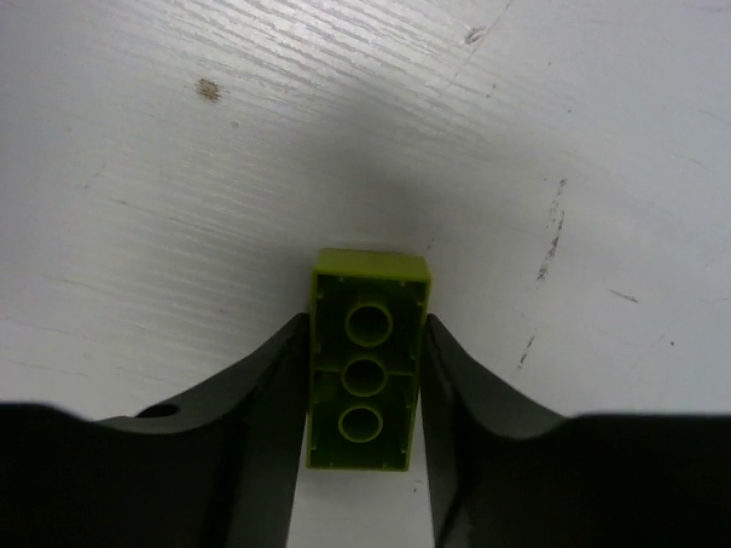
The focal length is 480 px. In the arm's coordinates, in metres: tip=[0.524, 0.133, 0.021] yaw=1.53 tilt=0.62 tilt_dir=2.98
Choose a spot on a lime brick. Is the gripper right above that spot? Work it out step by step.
Lime brick: pixel (365, 362)
Going straight down, the gripper lands at: (366, 324)
Offset right in the picture ≈ -0.002 m
Offset up in the picture ≈ -0.007 m
Picture right, in the arm's axes = (cos(yaw), sin(yaw)) = (cos(1.53), sin(1.53)) = (0.041, 0.999)
Picture up, in the arm's axes = (-sin(yaw), cos(yaw)) = (-0.999, 0.041)
Move = offset right × picture right + offset up × picture up = -0.002 × (0.041, 0.999) + (-0.007) × (-0.999, 0.041) = (0.007, -0.002) m
Target = tip + move = (0.524, 0.133) + (0.007, -0.002) = (0.531, 0.131) m
Length of the move = √(0.007² + (-0.002)²) = 0.007 m
Lined up (within 0.02 m)? 0.007 < 0.02, so yes
